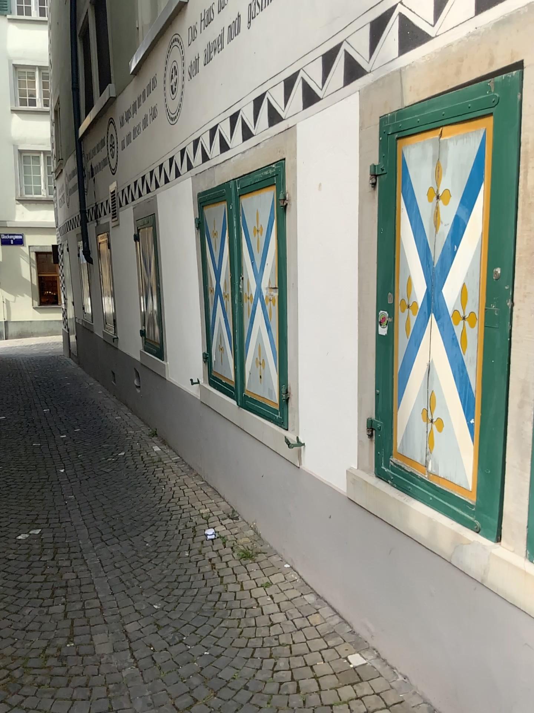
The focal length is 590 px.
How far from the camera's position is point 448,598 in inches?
87.7

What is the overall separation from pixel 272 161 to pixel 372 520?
79.1 inches

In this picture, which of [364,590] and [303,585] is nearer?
[364,590]

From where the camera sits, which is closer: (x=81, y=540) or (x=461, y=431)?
(x=461, y=431)

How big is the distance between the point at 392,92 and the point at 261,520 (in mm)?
2728

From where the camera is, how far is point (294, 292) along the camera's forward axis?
3.27 m

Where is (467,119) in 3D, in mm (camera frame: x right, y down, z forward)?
(663, -752, 1948)

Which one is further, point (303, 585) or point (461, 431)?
point (303, 585)

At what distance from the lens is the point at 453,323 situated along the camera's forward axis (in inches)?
83.4

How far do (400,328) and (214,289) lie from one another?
2237 millimetres

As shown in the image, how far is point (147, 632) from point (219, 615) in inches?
14.3

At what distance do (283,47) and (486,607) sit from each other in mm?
2783

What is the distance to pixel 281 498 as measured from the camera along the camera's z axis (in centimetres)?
363

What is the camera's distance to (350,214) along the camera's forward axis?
8.65 ft

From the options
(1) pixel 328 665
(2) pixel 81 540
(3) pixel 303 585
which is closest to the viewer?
(1) pixel 328 665

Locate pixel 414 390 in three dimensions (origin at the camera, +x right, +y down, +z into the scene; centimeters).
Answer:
(59, 16, 235)

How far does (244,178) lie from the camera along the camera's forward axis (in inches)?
147

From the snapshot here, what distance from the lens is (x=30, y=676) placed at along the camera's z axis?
255 centimetres

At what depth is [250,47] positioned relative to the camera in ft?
11.6

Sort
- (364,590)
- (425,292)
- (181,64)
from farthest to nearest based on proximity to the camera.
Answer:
1. (181,64)
2. (364,590)
3. (425,292)

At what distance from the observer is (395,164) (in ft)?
7.70

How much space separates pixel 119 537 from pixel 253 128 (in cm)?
275

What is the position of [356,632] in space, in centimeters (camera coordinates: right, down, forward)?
(42, 133, 279)
